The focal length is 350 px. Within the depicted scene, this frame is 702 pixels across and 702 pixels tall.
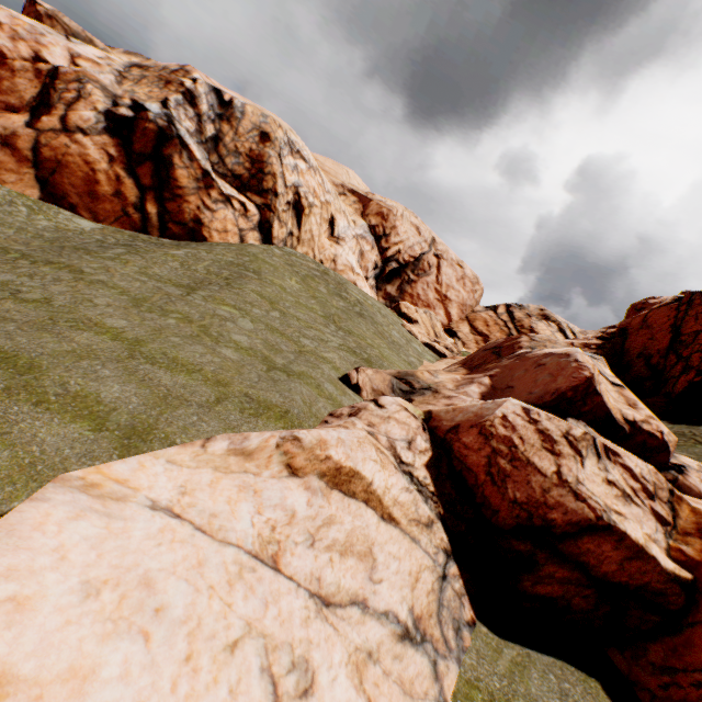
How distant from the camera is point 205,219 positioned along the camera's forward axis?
27.9m

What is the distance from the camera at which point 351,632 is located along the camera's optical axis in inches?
229

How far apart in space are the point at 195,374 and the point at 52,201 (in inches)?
923

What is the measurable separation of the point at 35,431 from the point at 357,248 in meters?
44.5

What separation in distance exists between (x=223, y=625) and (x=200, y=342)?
9.65m

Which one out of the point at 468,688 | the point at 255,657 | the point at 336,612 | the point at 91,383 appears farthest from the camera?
the point at 91,383

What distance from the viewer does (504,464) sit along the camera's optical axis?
367 inches

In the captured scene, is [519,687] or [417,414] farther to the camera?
[417,414]

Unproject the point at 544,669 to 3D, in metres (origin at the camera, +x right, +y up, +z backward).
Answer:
(3.99, -6.57, -7.24)

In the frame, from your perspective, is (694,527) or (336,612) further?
(694,527)

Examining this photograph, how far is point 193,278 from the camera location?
19.0 m

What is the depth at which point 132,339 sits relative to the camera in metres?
11.1

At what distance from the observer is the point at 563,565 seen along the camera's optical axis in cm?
837

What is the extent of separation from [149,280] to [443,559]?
1676 centimetres

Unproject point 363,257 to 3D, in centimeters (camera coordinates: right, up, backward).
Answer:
(175, 1303, -4875)

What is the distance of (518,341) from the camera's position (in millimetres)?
17109

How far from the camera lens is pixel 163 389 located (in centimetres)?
920

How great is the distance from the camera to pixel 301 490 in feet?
24.4

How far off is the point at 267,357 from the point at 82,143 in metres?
23.2

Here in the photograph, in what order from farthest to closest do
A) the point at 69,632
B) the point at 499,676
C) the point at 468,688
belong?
the point at 499,676 > the point at 468,688 > the point at 69,632

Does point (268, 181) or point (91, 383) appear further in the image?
point (268, 181)

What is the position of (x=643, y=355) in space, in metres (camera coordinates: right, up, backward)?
(24.78, -0.42, -29.75)

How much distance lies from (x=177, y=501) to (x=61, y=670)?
2529mm
